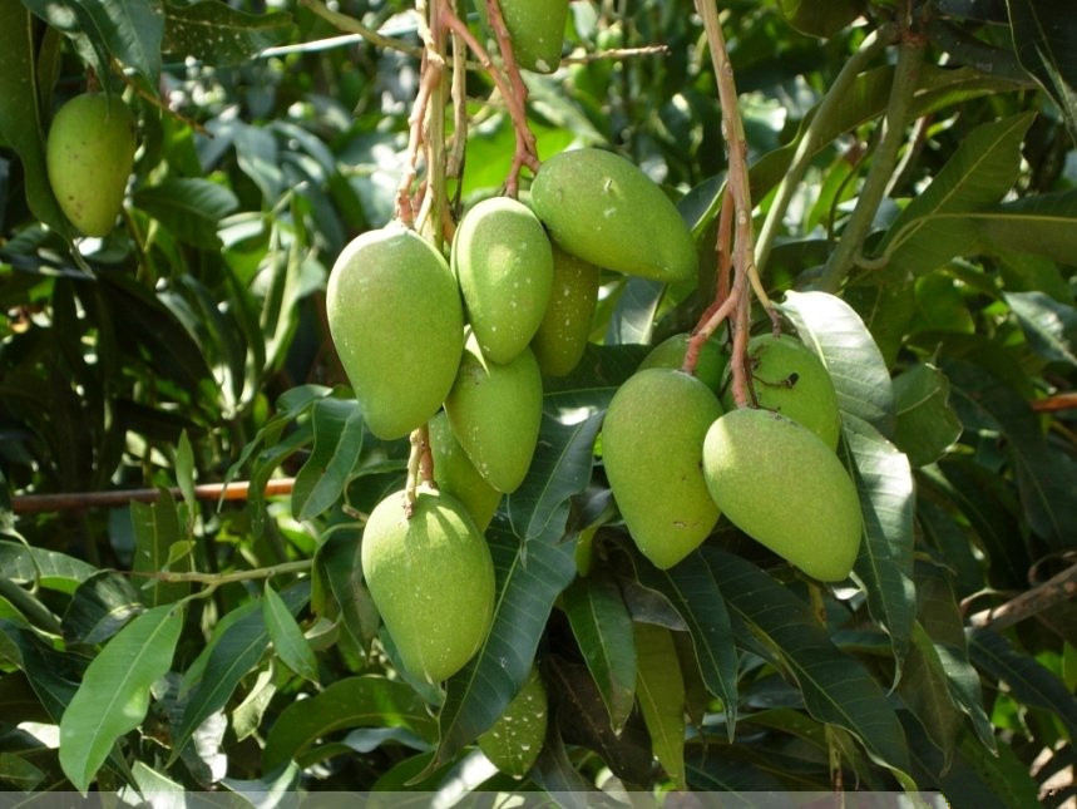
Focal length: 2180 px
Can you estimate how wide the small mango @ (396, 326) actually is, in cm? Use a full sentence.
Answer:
For the small mango @ (396, 326), the width is 5.6 centimetres.
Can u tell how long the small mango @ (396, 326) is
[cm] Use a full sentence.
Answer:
Taking its longest dimension, the small mango @ (396, 326) measures about 8.8 centimetres.
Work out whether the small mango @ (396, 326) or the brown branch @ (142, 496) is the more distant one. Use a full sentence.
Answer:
As for the small mango @ (396, 326) and the brown branch @ (142, 496), the farther away is the brown branch.
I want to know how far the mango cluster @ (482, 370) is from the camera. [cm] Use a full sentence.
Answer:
Seen from the camera, the mango cluster @ (482, 370) lies at a depth of 96.4 centimetres.
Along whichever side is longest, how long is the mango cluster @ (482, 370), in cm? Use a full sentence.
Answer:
End to end, the mango cluster @ (482, 370) spans about 28.2 centimetres.
